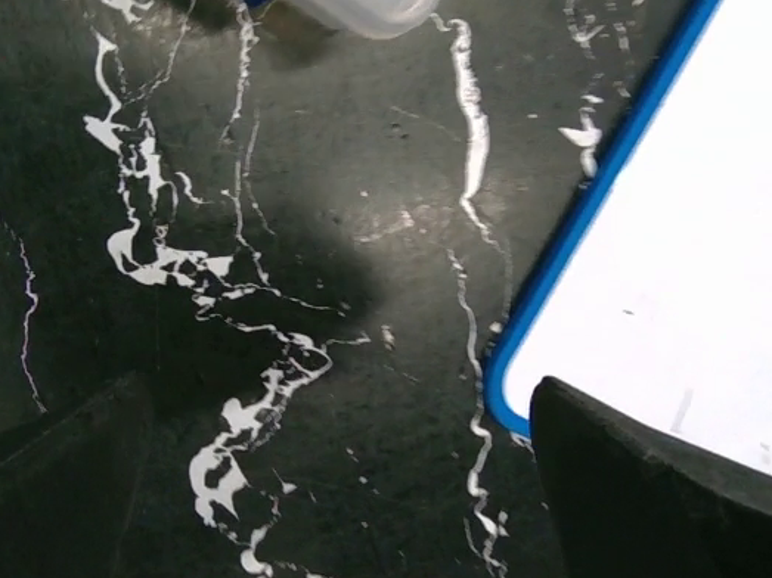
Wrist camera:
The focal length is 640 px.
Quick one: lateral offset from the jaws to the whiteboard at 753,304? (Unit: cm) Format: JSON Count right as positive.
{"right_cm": 15.2}

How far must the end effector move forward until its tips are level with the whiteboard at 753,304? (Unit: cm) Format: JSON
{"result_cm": 7.0}

